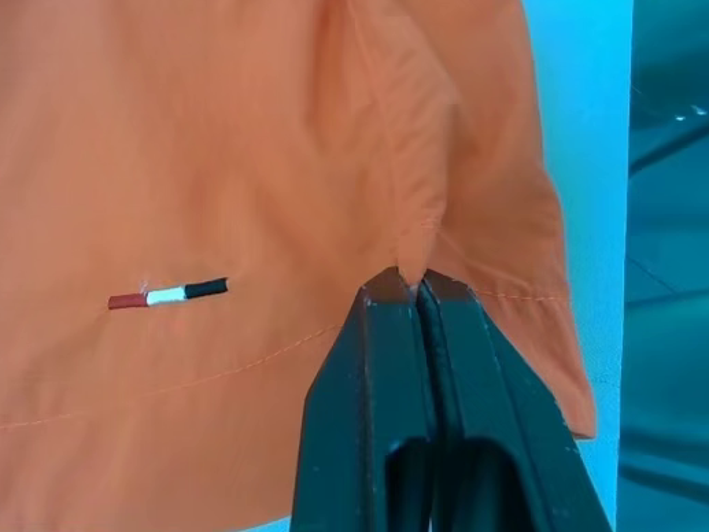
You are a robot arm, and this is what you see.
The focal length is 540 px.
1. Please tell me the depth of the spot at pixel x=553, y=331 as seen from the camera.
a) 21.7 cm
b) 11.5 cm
b
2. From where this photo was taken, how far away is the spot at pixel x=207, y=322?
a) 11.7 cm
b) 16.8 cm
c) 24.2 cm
a
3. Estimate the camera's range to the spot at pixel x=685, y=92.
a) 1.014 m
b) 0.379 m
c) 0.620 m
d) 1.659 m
b
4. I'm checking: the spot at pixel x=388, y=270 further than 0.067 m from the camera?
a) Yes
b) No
a
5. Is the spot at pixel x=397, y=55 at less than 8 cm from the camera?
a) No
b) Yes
a
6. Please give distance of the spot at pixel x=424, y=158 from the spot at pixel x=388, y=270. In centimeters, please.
2.4 cm.
